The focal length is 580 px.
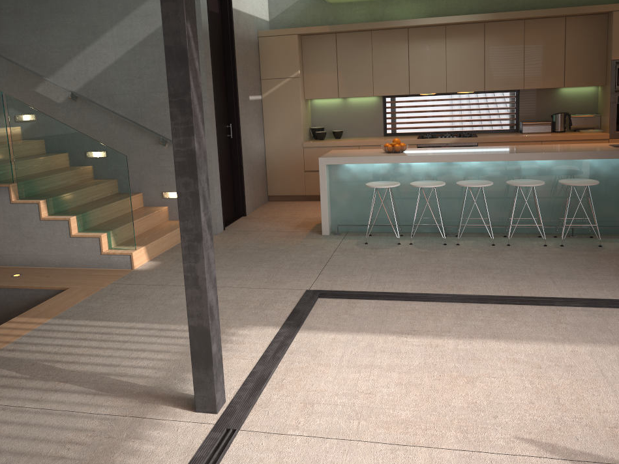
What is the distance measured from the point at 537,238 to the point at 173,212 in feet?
13.7

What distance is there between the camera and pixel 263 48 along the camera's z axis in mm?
8325

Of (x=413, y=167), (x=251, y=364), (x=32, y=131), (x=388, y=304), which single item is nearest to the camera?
(x=251, y=364)

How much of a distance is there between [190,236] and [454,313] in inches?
88.3

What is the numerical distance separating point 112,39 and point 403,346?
510 centimetres

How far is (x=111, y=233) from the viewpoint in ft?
18.9

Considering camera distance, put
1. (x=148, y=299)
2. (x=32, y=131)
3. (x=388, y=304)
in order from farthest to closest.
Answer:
(x=32, y=131) → (x=148, y=299) → (x=388, y=304)

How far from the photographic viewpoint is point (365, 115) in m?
8.84

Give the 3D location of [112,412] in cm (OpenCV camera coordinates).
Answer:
(-105, 95, 316)

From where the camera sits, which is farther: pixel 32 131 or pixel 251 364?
pixel 32 131

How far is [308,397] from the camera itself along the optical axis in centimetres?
325

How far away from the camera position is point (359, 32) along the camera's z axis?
8.18 metres

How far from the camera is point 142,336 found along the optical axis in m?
4.11

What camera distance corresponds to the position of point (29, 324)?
445 cm

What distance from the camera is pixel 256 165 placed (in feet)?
27.3

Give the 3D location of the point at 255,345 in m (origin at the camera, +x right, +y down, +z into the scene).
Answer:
(-0.36, 0.74, 3.88)

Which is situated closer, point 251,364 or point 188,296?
point 188,296

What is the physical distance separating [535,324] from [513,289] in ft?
2.11

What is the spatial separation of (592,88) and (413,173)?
11.7 ft

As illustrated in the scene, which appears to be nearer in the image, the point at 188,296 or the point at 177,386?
the point at 188,296

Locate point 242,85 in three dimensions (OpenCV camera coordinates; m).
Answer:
(-0.91, -2.00, 7.72)

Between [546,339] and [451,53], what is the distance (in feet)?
17.4

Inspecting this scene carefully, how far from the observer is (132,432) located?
117 inches
